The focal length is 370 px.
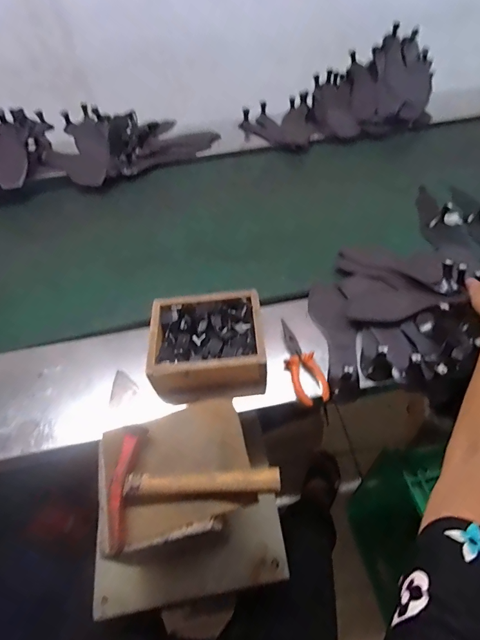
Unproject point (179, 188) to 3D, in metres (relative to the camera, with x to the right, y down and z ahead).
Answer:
(-0.169, -0.368, 1.044)

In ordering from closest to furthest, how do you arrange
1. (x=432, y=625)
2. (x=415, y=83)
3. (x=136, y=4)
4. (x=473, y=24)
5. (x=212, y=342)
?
(x=432, y=625) → (x=212, y=342) → (x=415, y=83) → (x=136, y=4) → (x=473, y=24)

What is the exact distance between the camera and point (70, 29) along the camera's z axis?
157.5 centimetres

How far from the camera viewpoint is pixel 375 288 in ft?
2.18

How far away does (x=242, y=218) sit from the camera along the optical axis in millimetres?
1115

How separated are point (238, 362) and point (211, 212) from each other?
26.17 inches

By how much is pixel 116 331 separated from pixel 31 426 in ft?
0.65

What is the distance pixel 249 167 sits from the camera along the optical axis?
1.07 meters

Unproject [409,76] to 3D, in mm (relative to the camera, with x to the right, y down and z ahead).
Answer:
(468, -673, 1010)

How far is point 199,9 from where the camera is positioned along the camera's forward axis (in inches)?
62.71

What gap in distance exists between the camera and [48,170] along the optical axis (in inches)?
40.42

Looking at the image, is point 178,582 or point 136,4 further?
point 136,4

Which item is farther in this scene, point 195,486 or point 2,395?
point 2,395

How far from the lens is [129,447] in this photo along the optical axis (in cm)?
47.6

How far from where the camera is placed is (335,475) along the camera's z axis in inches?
46.30

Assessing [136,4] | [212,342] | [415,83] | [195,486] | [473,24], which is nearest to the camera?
[195,486]

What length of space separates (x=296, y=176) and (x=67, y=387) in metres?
0.84

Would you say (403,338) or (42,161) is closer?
(403,338)

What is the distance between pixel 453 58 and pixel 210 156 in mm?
1813

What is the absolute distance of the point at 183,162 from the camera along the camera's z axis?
40.85 inches

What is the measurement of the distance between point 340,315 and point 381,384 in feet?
0.47

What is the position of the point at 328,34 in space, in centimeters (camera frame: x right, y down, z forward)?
(44.3, -142.9, 184.3)

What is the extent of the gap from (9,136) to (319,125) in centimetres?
83.9
